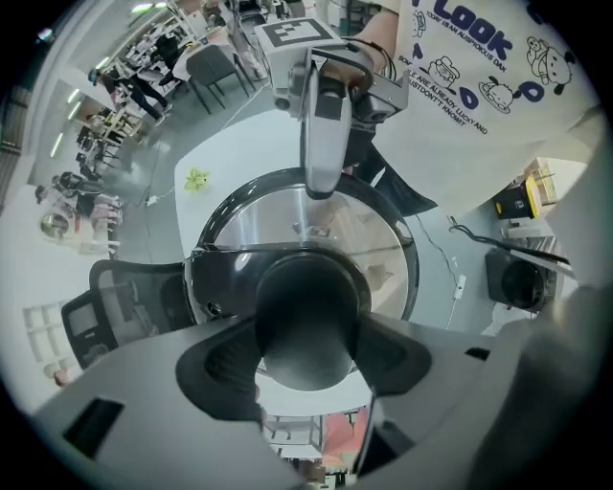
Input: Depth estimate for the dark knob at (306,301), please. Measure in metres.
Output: Approx. 0.07 metres
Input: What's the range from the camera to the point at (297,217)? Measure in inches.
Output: Approx. 4 inches
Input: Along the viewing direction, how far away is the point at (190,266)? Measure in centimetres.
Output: Approx. 10 centimetres
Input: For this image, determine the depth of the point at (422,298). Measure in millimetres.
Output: Approx. 985 millimetres
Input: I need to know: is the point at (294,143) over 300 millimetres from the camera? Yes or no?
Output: Yes
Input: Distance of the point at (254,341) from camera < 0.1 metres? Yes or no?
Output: Yes
